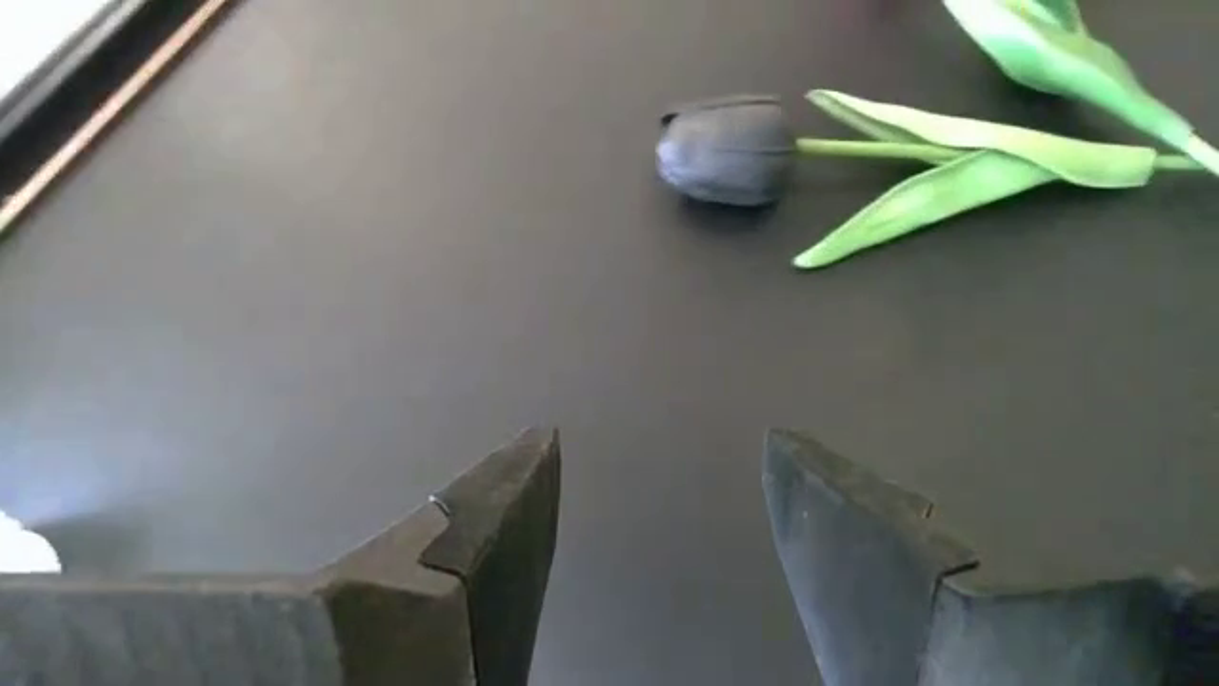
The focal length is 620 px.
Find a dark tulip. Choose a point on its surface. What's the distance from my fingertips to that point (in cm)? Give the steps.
Where the fingertips would meet: pixel (670, 456), depth ≈ 11.0 cm
Dark tulip: pixel (726, 149), depth ≈ 18.8 cm
Forward = object depth - fingertip depth = 18.8 - 11.0 = 7.8 cm
Right of the fingertips ≈ 2.4 cm
Down from the fingertips ≈ -8.0 cm
Total distance = √(forward² + right² + down²) = √(7.8² + 2.4² + (-8.0)²) = 11.4 cm
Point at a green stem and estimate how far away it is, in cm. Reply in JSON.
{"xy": [814, 145], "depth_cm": 20.2}
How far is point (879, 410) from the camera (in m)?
0.184
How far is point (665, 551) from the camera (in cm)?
17.9
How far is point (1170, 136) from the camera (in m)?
0.189
